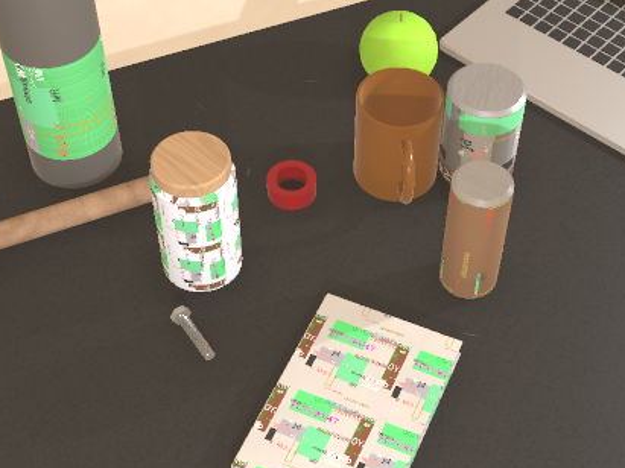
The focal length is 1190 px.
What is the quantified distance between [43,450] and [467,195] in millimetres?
404

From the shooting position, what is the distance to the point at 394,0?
1342 millimetres

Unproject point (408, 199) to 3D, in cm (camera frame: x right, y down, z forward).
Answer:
(8.9, -3.2, 109.4)

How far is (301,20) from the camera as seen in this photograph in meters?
1.32

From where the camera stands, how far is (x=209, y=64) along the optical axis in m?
1.27

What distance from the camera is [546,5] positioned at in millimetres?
1318

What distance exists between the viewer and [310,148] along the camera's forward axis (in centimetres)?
119.4

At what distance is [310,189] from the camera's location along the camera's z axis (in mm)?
1133

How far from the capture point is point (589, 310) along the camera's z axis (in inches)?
41.88

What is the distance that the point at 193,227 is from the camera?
1002 mm

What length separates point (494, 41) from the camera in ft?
4.20

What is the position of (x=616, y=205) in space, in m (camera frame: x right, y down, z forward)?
(0.297, -0.027, 1.144)

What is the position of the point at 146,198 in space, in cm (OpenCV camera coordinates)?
(-15.6, -3.4, 113.1)

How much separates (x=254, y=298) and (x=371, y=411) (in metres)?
0.17
